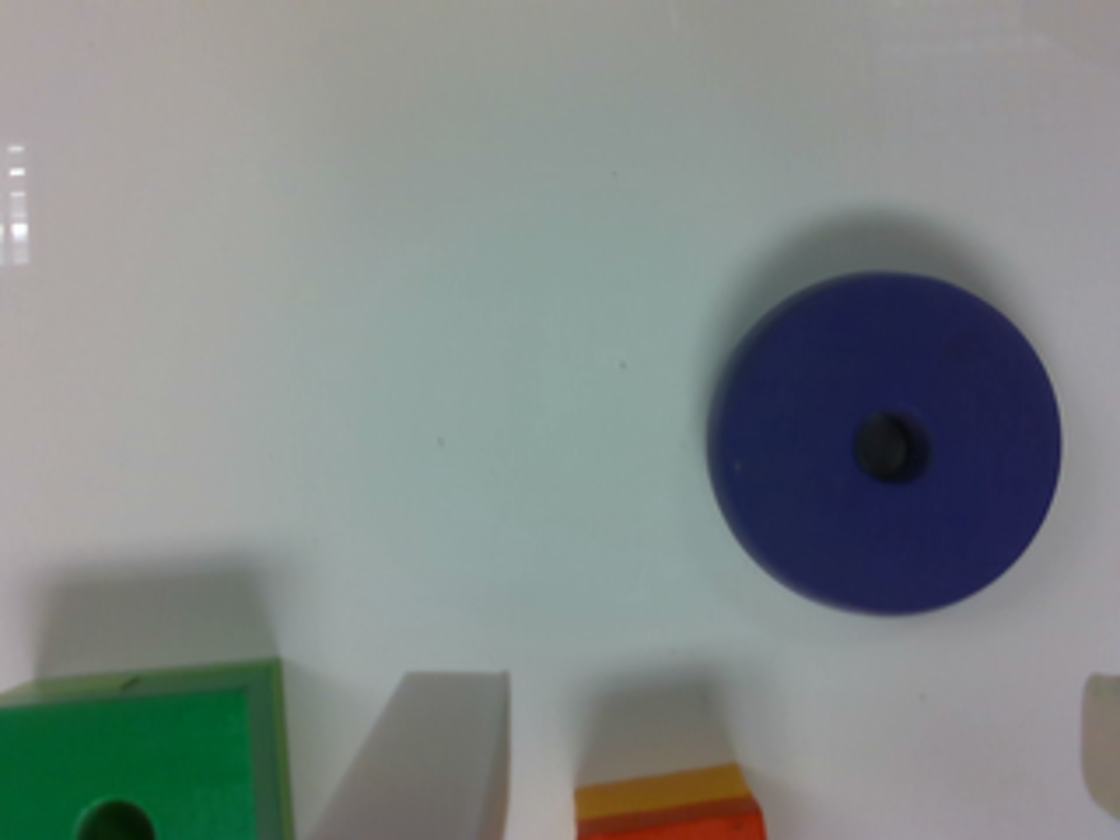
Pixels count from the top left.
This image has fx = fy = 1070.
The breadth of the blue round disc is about 3 in.
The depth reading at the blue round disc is 10 in.
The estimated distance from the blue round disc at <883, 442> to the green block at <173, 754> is 7 in.
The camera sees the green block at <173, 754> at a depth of 9 in.
